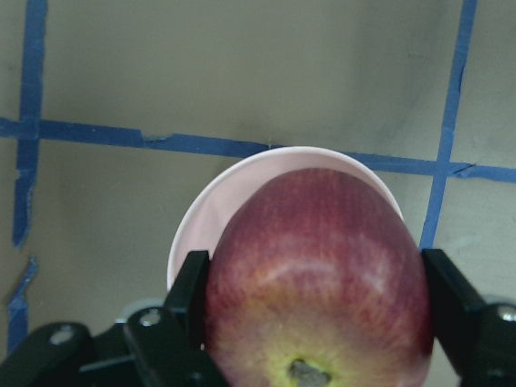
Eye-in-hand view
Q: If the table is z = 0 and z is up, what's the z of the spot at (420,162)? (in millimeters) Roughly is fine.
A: 0 millimeters
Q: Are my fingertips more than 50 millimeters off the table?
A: Yep
